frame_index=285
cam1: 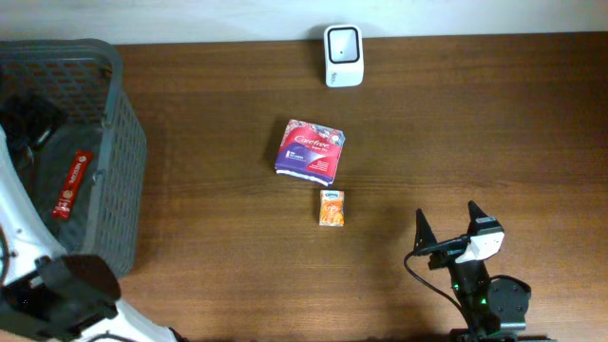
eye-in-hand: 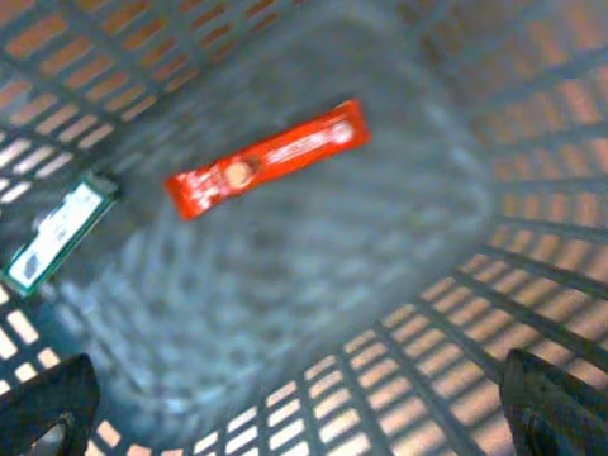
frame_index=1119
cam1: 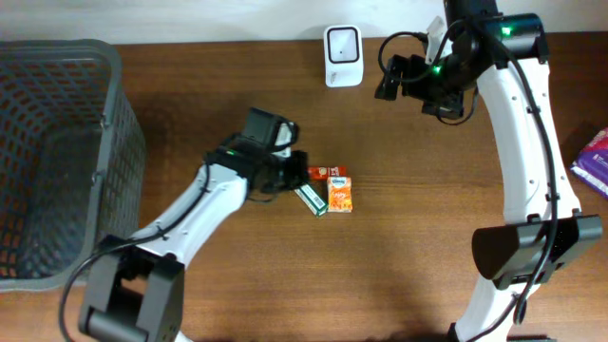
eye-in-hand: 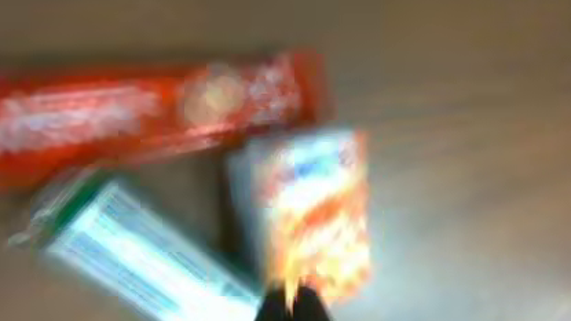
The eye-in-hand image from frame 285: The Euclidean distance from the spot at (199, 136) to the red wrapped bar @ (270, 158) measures 6 centimeters.
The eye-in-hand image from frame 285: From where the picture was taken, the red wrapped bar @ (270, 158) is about 31 centimeters away.
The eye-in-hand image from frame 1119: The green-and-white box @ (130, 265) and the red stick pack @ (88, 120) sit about 5 centimeters from each other.
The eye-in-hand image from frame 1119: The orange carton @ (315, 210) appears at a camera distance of 19 centimeters.
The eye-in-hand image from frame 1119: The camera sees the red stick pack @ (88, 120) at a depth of 15 centimeters.
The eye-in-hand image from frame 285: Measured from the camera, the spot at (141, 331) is 33 centimeters away.
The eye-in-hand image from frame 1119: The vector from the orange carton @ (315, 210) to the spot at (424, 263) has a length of 12 centimeters.
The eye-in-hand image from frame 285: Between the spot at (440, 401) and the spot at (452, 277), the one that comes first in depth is the spot at (440, 401).
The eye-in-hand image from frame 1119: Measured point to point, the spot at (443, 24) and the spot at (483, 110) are 7 centimeters apart.
